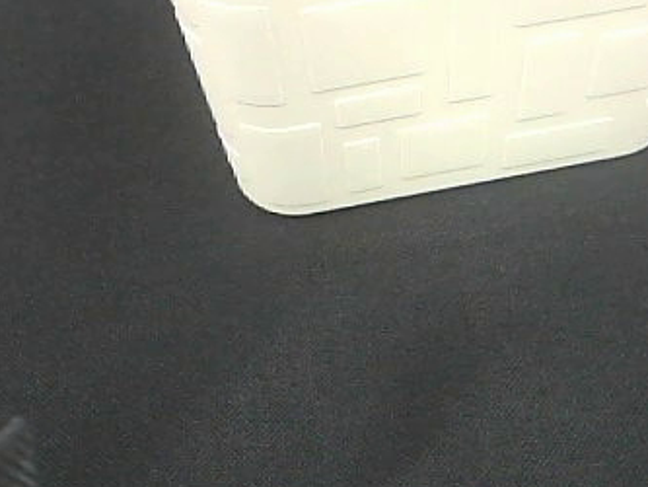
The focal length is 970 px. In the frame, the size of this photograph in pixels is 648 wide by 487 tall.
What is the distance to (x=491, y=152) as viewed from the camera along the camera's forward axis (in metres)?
0.451

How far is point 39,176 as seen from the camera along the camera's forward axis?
0.502 metres

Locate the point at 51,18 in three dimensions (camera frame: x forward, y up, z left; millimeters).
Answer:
(579, 131, 157)

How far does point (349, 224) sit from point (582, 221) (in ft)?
0.364

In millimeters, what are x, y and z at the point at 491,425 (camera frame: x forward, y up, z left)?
(392, -74, -68)

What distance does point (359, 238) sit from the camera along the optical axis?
458 millimetres

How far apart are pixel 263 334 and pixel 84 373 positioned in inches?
3.02

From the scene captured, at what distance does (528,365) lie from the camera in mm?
408

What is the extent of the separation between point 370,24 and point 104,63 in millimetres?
231

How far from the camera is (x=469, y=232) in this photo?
455 millimetres

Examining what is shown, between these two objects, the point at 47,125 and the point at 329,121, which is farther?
the point at 47,125

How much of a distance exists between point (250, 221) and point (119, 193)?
69 mm

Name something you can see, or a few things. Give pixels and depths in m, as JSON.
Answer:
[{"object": "cream basket", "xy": [436, 8], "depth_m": 0.366}]

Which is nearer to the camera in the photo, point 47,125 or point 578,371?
point 578,371

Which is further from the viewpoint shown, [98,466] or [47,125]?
[47,125]

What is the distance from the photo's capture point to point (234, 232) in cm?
46.8

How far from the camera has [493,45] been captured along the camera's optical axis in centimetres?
38.9

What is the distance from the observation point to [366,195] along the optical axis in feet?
1.514
